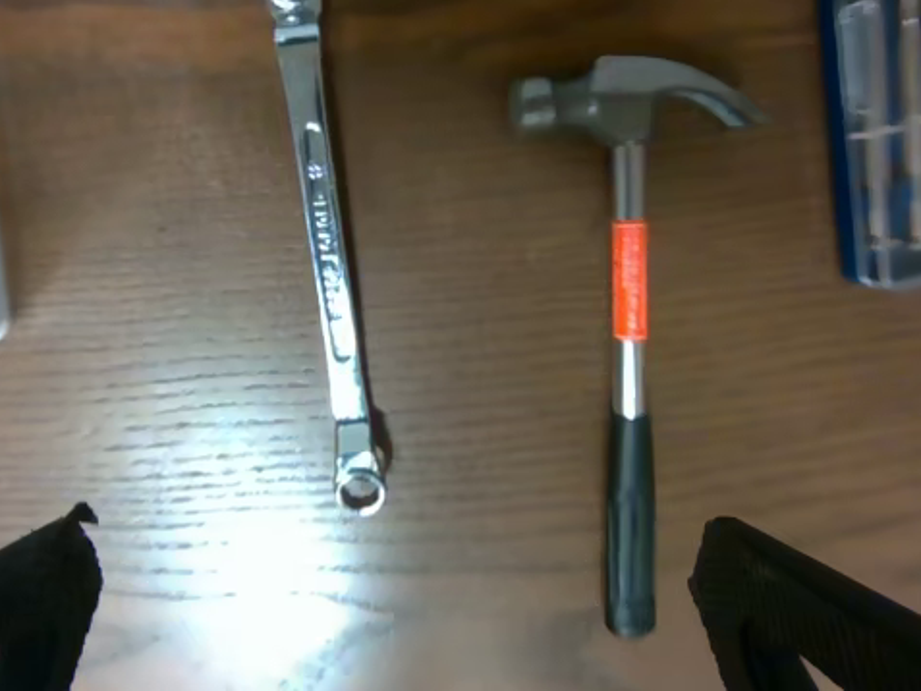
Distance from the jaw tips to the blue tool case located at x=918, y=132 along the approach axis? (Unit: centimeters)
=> 10.9 centimeters
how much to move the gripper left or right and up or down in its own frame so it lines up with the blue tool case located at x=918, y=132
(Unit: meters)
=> Right 0.145 meters and up 0.052 meters
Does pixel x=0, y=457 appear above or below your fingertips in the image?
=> Above
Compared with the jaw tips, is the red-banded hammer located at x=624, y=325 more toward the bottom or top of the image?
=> Top
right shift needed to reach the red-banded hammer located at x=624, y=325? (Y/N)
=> Y
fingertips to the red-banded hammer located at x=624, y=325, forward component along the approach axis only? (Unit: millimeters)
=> 97 millimeters
